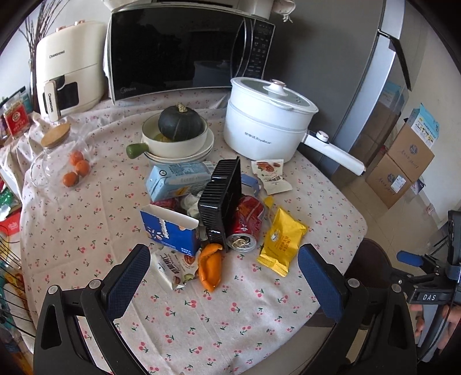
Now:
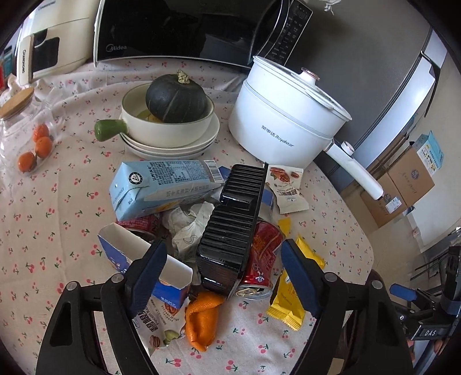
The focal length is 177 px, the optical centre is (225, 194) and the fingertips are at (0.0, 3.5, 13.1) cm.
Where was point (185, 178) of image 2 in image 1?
[191, 172]
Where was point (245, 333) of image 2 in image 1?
[244, 279]
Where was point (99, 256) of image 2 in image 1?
[138, 232]
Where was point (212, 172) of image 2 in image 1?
[209, 168]
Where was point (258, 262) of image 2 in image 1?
[245, 222]
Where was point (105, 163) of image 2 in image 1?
[136, 174]
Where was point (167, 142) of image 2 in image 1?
[178, 154]
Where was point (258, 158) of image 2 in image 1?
[247, 157]
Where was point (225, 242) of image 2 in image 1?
[211, 198]
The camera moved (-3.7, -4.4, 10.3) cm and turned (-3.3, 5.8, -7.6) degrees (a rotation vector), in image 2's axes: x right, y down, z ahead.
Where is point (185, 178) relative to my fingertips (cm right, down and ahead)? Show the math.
In image 1: (191, 172)
Lens distortion: small
With the camera's turn undone = (191, 172) rotated by (3.3, -5.8, 7.6) degrees = (176, 155)
Shift in y = 155 - 178 = -23 px
Pixels from centre = 155 - 194 = -39 px
Depth = (focal length * move down - pixels from centre * move ahead) / shift = (177 * (-4.4) - (-39) * 10.3) / (-23) = (-778.8 - (-401.7)) / (-23) = -377.1 / (-23) = 16.4 cm
Right of the camera = (x - centre x) * depth / focal length = (185 - 225) * 16.4 / 177 = -3.7 cm
Down from the camera = (y - centre y) * depth / focal length = (178 - 194) * 16.4 / 177 = -1.5 cm
Offset = (right, down, depth) - fingertips = (-3.7, -1.5, 16.4) - (0.0, 3.5, 13.1) = (-3.7, -5.0, 3.3) cm
Between the fingers? no
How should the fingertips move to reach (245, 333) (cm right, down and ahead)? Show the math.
In image 1: (244, 279)
Lens distortion: too large to triangulate
Depth by eye ~ 16.0 cm
Right of the camera ~ 2.4 cm
Down from the camera ~ 16.2 cm
Offset = (right, down, depth) - fingertips = (2.4, 16.2, 16.0) - (0.0, 3.5, 13.1) = (2.4, 12.7, 2.9) cm
Between the fingers? no
